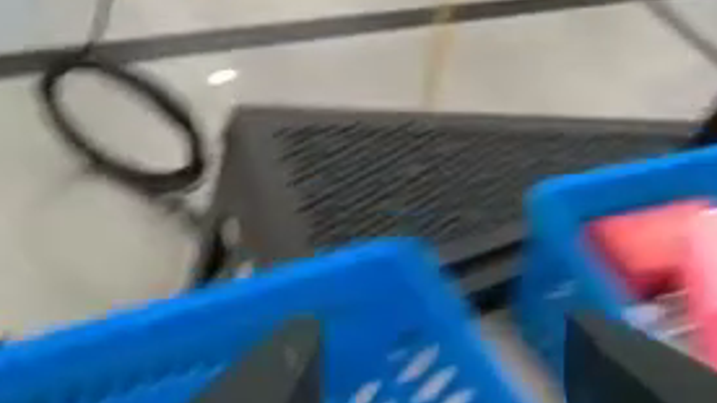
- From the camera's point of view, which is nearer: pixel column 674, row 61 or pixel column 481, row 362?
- pixel column 481, row 362
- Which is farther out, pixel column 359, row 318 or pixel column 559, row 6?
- pixel column 559, row 6
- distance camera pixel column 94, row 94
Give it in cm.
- 152 cm
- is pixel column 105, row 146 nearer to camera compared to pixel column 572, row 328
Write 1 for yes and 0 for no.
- 0
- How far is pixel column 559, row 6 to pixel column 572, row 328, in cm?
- 232 cm
